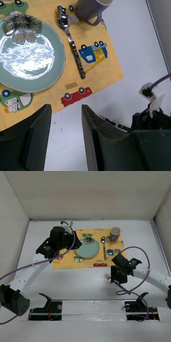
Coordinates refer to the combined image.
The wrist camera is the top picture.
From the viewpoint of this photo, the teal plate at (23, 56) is 36.5 cm away.
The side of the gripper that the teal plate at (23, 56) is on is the left.
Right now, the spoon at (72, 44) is 32.1 cm from the gripper tips.
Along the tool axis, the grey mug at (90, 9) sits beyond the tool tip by 34.8 cm.
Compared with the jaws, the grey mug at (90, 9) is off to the right.
